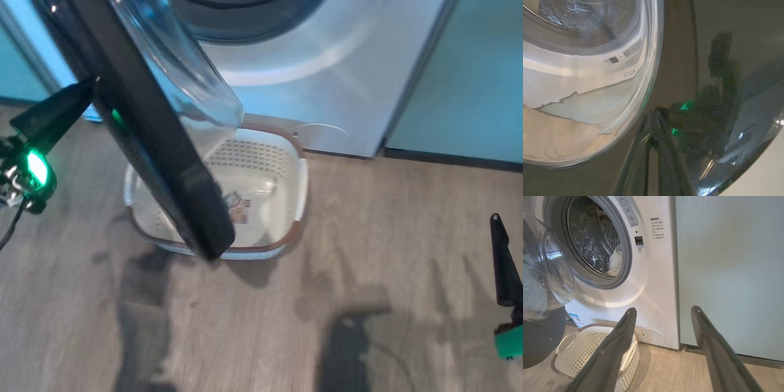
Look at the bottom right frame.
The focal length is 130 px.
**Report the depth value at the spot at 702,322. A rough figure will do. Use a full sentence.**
In this image, the depth of the spot at 702,322 is roughly 0.08 metres.

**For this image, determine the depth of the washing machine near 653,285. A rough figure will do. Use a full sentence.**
In this image, the depth of the washing machine near 653,285 is roughly 0.43 metres.

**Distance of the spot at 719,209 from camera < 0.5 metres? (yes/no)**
yes

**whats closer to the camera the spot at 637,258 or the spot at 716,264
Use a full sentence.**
In the comparison between the spot at 637,258 and the spot at 716,264, the closer to the camera is the spot at 716,264.

